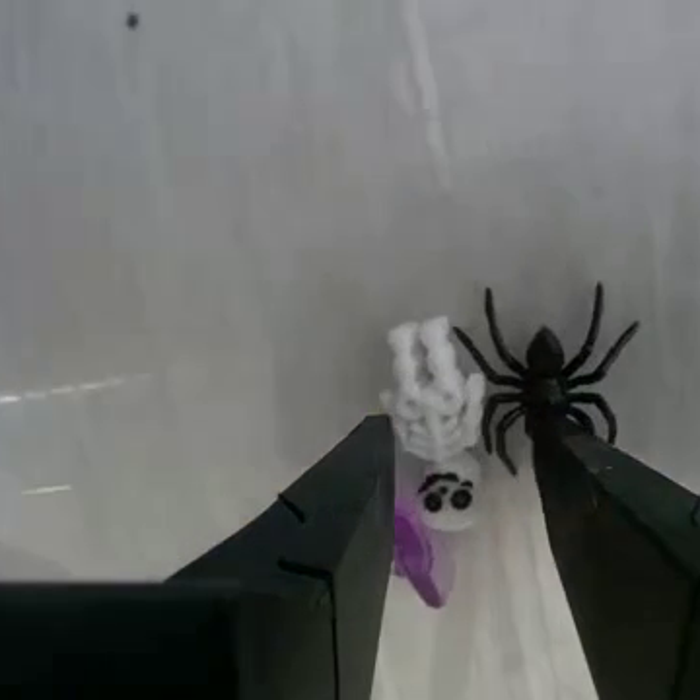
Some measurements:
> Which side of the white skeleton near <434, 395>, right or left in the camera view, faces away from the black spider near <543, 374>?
left
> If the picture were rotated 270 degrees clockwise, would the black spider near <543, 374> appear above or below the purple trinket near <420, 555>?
above
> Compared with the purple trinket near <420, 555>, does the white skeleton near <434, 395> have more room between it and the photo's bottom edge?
yes
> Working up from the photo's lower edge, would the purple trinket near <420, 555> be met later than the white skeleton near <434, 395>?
no
